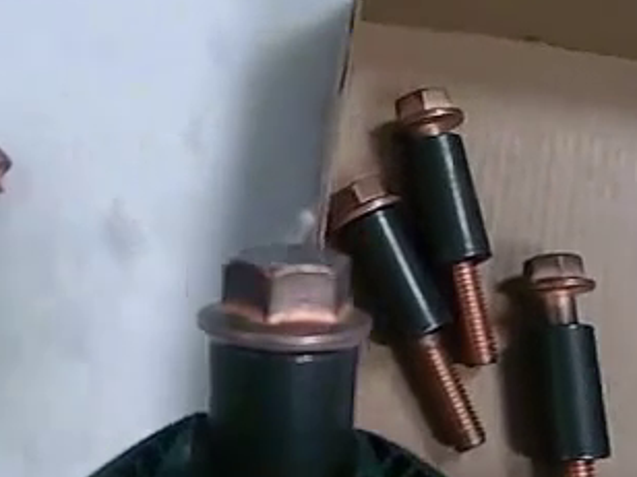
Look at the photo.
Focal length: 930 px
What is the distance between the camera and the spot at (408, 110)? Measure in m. 0.247 m.
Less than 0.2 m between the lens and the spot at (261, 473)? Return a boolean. True
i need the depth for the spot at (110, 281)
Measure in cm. 24.5 cm.
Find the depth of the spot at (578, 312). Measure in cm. 24.2 cm.
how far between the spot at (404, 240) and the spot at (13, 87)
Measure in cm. 11.5 cm.
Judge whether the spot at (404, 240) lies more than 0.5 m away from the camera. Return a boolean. False
